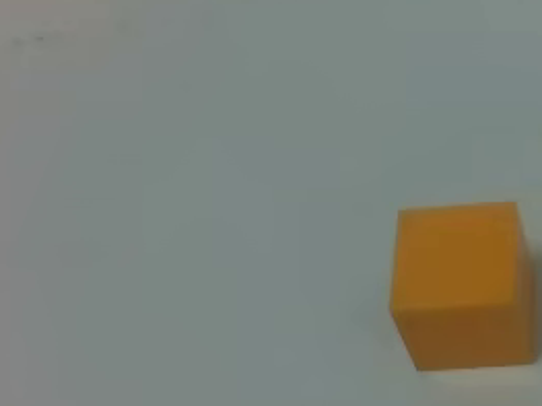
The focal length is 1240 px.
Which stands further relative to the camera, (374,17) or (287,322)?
(374,17)

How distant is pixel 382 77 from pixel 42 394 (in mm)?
182

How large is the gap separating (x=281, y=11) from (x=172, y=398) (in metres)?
0.20

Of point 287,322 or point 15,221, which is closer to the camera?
point 287,322

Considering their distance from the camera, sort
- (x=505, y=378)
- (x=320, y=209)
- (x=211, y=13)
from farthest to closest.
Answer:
(x=211, y=13) > (x=320, y=209) > (x=505, y=378)

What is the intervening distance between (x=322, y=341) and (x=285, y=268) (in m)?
0.04

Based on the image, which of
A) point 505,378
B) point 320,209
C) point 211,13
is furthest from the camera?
point 211,13

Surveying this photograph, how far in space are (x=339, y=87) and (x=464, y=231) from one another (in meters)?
0.14

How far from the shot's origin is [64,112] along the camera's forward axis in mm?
557

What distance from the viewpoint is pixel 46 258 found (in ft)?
1.65

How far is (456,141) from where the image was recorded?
472 mm

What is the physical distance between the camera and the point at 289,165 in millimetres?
493

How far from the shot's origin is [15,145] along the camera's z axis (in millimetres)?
554

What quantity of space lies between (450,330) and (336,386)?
5.5cm

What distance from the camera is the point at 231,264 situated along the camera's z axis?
46.9 centimetres

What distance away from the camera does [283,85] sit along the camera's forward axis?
524 mm

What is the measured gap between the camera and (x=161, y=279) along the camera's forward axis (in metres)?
0.48

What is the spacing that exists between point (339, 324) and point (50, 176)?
16.0 cm

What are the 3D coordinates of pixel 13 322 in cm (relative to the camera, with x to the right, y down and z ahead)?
(-9.7, 4.6, 48.7)

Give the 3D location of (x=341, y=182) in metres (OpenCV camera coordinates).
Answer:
(0.027, -0.008, 0.478)

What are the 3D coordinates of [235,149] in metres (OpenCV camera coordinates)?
(-0.014, -0.022, 0.508)

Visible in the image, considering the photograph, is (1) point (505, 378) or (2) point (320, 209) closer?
(1) point (505, 378)

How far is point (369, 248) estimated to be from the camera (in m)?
0.45
